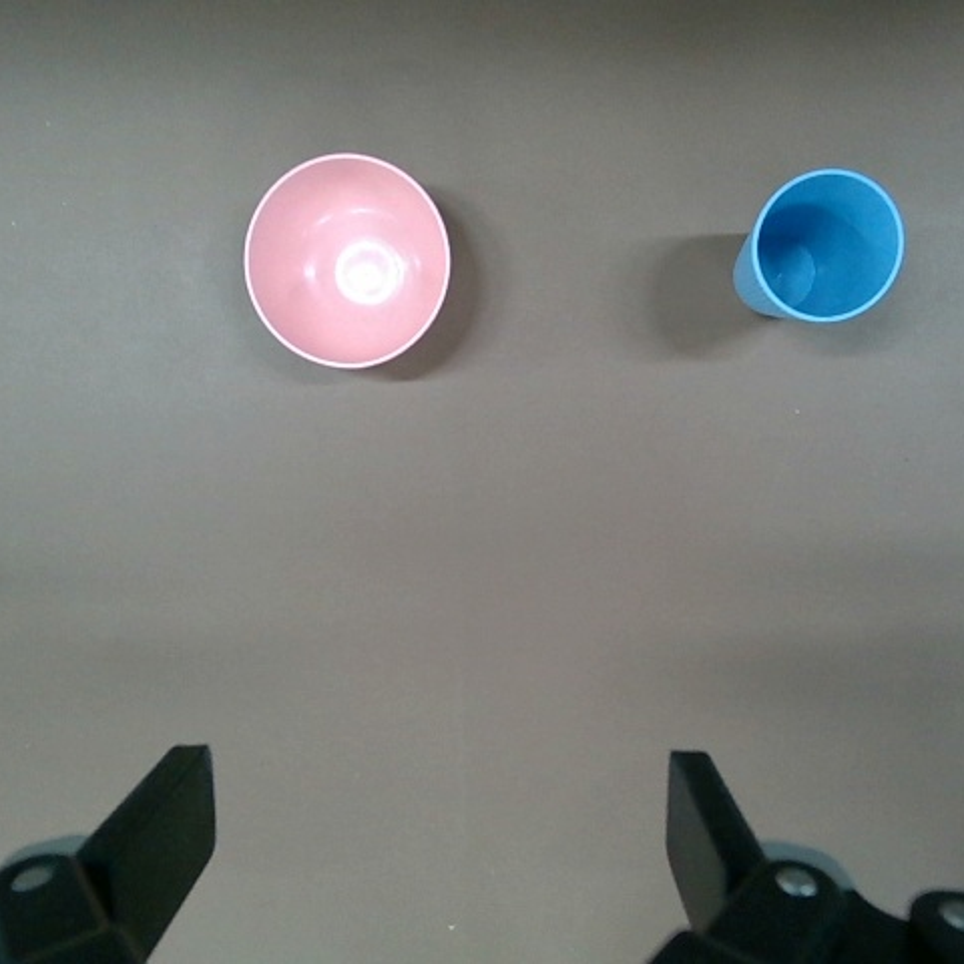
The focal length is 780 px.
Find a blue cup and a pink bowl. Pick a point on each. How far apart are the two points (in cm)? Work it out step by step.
Blue cup: at (822, 256), depth ≈ 51.2 cm
Pink bowl: at (348, 242), depth ≈ 53.7 cm
Difference in the image plane ≈ 31.9 cm
Depth difference = 53.7 - 51.2 = 2.5 cm
Distance = sqrt(difference in the image plane^2 + depth difference^2) = sqrt(31.9^2 + 2.5^2) = 32.0 cm
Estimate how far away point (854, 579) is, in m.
0.55
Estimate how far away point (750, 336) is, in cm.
53.7
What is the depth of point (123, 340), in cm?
56.8
